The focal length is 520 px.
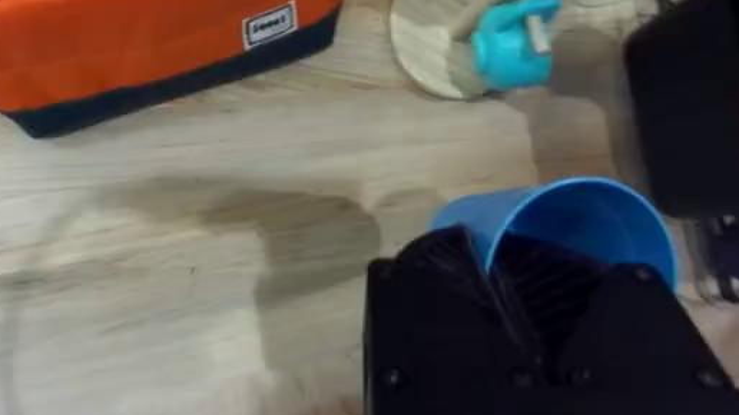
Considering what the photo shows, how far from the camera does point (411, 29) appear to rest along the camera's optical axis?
0.384 metres

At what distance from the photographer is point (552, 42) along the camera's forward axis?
426mm

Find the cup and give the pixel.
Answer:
(572, 223)

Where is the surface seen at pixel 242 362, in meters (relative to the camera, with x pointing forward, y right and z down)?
(0.336, -0.082, 0.101)

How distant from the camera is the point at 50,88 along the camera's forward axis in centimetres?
27.6

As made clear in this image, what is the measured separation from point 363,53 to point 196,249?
18.2cm

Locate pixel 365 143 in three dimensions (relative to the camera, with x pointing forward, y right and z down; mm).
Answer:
(374, -3, -46)

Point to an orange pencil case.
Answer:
[128, 29]

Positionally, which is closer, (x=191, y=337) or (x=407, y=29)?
(x=191, y=337)

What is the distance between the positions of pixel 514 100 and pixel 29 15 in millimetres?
322

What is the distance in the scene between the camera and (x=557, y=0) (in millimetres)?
295

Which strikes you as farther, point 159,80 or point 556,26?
point 556,26

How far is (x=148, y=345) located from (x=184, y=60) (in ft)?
0.576

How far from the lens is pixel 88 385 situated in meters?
0.310

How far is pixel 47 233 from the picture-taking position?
313 mm

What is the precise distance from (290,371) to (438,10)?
11.02 inches

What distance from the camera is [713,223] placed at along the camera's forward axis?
43.3cm

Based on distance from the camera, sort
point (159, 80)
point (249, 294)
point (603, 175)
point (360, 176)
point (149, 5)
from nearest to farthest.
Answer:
1. point (149, 5)
2. point (159, 80)
3. point (249, 294)
4. point (360, 176)
5. point (603, 175)

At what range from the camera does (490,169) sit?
1.307 feet
